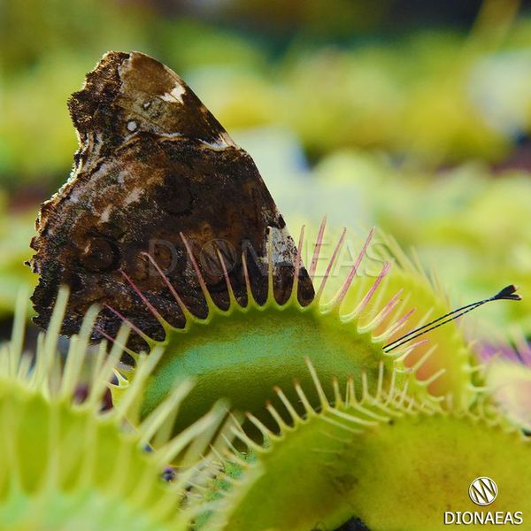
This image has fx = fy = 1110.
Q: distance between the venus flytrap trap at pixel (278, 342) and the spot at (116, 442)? About 23 mm, straight-line.
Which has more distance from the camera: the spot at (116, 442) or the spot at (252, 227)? It's the spot at (252, 227).
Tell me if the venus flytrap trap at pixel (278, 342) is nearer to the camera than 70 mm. No
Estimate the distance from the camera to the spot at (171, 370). I'd say 103 mm.
